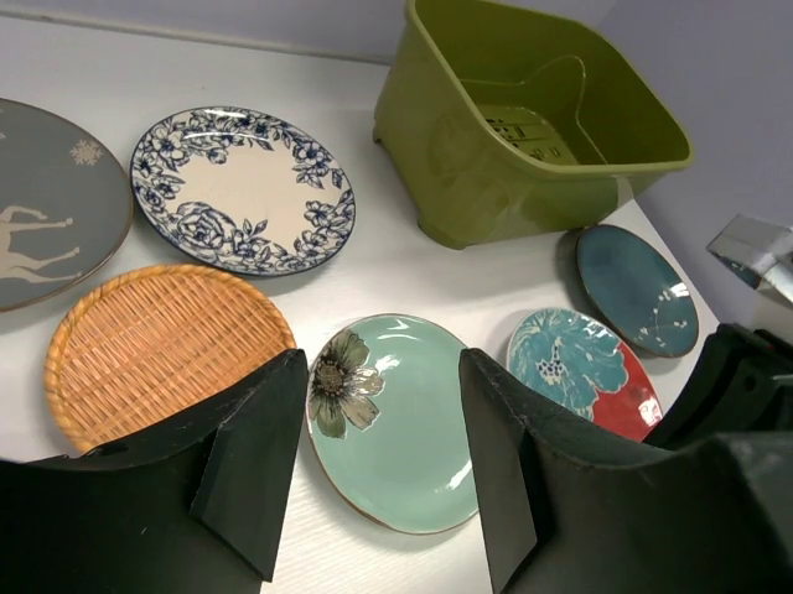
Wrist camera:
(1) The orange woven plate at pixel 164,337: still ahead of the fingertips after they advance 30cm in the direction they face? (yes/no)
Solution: no
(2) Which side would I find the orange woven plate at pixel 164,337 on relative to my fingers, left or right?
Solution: For the orange woven plate at pixel 164,337, it's left.
